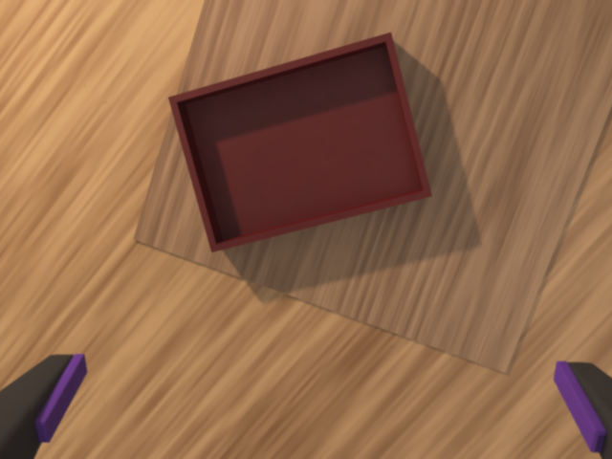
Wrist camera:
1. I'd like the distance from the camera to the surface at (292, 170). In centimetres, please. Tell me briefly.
Approximately 35.1cm.
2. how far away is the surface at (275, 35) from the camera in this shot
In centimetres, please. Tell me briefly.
It's roughly 34.7cm from the lens.
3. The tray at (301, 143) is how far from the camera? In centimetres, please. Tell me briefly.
34.9cm or so.
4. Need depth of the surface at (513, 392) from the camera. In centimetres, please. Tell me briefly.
About 35.5cm.
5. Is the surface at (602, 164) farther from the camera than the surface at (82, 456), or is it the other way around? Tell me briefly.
Looks like the surface at (82, 456).
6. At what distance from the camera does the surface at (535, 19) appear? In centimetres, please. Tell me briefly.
The surface at (535, 19) sits about 33.1cm away.
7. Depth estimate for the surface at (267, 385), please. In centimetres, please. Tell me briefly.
Estimated at 37.1cm.
